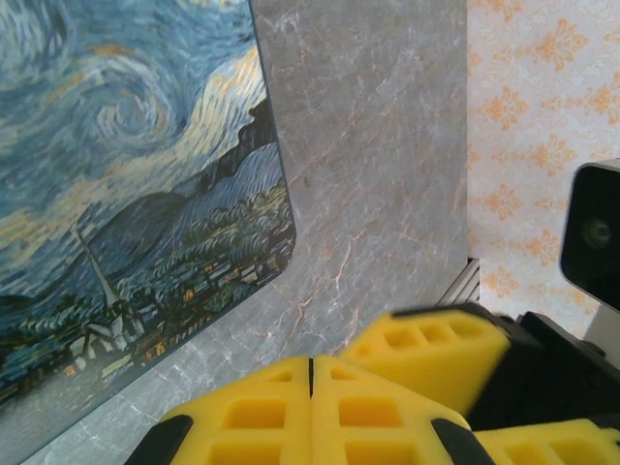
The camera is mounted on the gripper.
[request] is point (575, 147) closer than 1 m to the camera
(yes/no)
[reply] Yes.
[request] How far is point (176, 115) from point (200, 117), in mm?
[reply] 8
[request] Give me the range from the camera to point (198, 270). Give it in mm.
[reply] 118
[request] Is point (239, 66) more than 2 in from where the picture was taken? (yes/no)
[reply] Yes.
